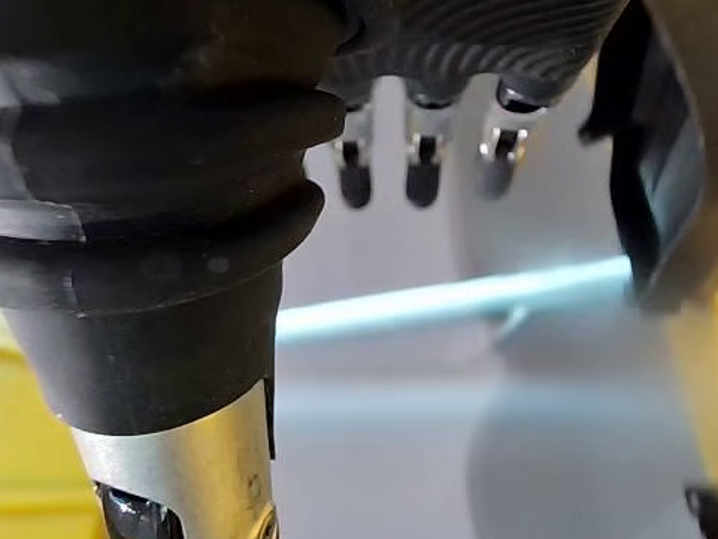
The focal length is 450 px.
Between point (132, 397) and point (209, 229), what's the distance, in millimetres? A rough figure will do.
31
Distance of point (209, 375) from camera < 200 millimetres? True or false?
True
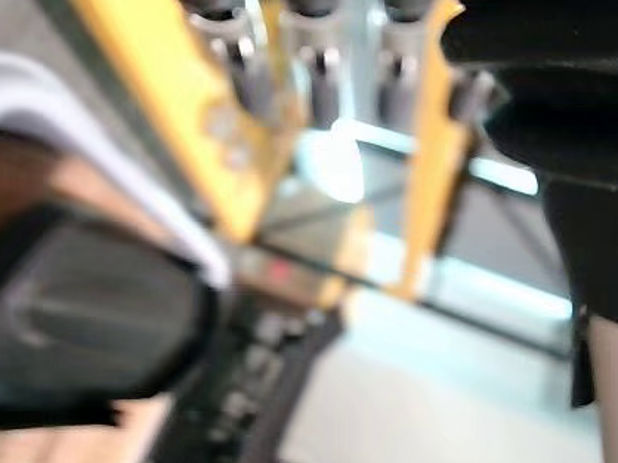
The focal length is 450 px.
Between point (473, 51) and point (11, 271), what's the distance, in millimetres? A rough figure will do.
253
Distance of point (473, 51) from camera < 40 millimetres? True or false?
False
